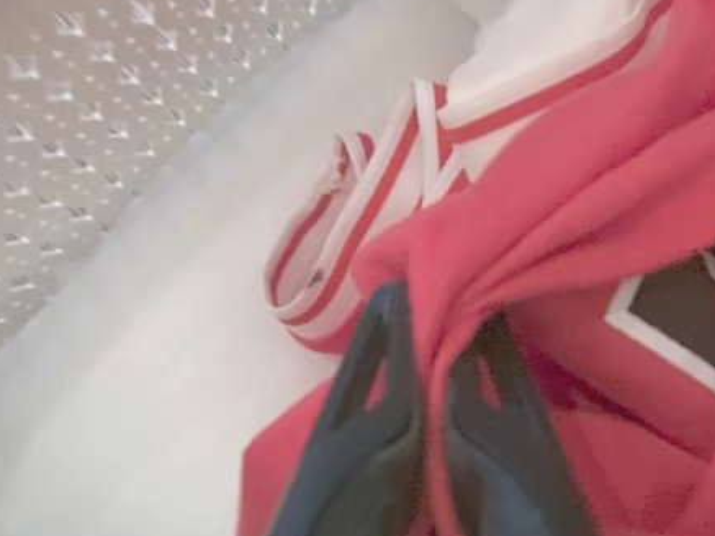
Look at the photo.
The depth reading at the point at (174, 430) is 22.7 centimeters.
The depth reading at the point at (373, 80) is 21.8 centimeters.
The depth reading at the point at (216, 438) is 22.6 centimeters.
